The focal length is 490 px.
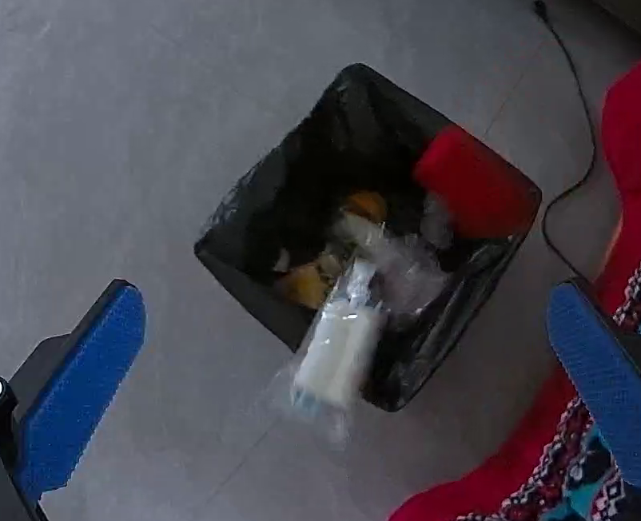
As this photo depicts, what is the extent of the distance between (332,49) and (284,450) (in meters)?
0.715

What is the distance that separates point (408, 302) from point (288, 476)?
33.7 cm

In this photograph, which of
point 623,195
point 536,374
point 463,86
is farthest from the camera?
point 463,86

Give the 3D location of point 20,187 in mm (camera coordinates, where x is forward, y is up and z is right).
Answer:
(851, 116, -604)

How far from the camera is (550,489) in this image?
1.530 feet

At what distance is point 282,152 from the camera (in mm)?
612

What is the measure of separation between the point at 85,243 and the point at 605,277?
861 mm

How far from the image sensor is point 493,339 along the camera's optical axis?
0.756 metres

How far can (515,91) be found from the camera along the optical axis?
32.89 inches

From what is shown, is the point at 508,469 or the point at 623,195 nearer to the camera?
the point at 508,469

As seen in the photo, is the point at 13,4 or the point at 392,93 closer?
the point at 392,93

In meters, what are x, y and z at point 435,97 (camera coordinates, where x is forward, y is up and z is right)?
(0.842, 0.292, 0.209)

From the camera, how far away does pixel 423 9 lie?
87.5cm

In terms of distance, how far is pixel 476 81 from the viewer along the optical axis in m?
0.843

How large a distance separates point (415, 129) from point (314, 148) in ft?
0.451

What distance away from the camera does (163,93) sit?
0.869 m

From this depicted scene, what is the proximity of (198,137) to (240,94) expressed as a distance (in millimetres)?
113

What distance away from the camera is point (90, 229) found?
82.6 centimetres

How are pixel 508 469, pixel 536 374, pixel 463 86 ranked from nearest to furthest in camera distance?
pixel 508 469
pixel 536 374
pixel 463 86

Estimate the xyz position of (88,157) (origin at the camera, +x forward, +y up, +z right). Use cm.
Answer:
(85.3, 17.9, -44.6)

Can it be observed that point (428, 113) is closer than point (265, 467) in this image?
Yes

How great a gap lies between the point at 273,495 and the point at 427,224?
49.9 centimetres

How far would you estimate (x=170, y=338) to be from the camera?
2.572 ft
